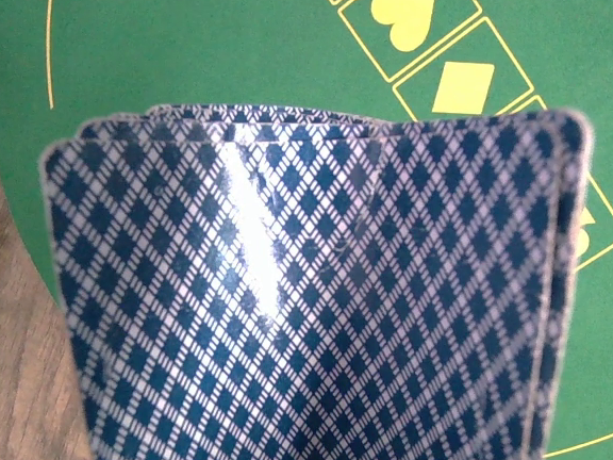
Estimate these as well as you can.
Prompt: From where this photo was taken, how far away is the spot at pixel (174, 30) (centimeters)? No need to be exact.
Response: 21 cm

Prompt: Depth estimate for the spot at pixel (597, 144), please. Give it in centimeters. No need to be exact.
Response: 21 cm

Prompt: If you measured straight from the spot at pixel (258, 5) to the spot at pixel (597, 144) with a ruler, what would you get (centimeters)? No need to be exact.
Response: 18 cm

Prompt: Find the depth of the spot at pixel (258, 5). Give it in centimeters. No need to be exact.
Response: 21 cm

Prompt: What's the distance from my viewpoint to the spot at pixel (138, 111) (centimeters)? No need to be exact.
Response: 21 cm

Prompt: What's farther from the viewpoint: the spot at pixel (564, 68) or the spot at pixel (21, 453)?
Response: The spot at pixel (21, 453)

Prompt: Give the depth of the spot at pixel (608, 318) relative to the camera. Give it in centimeters. No need to be exact.
Response: 22 cm

